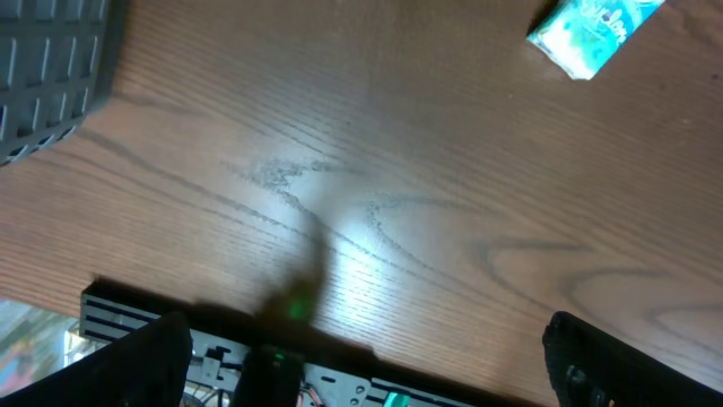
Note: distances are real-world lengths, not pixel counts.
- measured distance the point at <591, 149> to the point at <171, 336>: 33.1cm
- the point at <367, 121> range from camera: 30.5cm
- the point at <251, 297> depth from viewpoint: 37.9cm
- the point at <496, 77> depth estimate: 28.7cm
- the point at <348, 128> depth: 30.7cm
